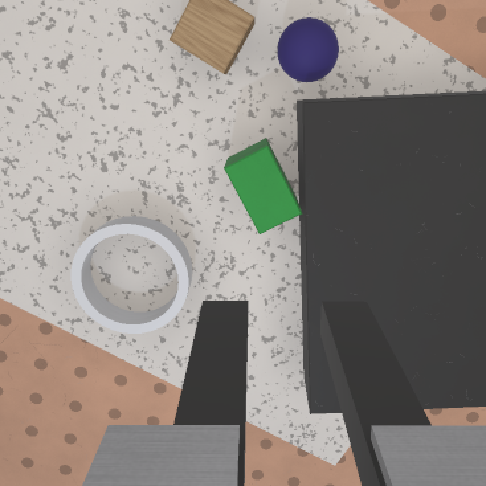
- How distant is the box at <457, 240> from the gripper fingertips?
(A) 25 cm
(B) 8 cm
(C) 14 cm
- A
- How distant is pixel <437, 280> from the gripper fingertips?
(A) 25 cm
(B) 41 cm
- A
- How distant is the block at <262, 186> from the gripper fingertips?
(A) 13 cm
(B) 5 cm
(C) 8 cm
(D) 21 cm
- D
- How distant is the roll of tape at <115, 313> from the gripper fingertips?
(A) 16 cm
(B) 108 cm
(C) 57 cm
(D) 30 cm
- D
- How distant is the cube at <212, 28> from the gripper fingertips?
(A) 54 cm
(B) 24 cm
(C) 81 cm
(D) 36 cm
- B
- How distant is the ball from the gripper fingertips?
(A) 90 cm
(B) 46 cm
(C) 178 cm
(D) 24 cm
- D
